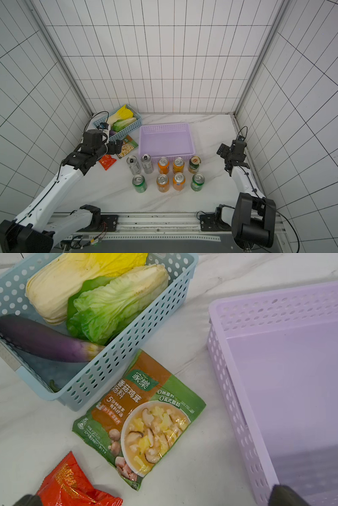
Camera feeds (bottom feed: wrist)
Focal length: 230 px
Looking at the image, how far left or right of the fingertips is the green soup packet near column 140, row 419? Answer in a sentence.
The arm's lateral step to align the jaws with the green soup packet near column 140, row 419 is 3 mm to the left.
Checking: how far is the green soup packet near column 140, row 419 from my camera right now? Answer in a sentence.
The distance from the camera to the green soup packet near column 140, row 419 is 316 mm.
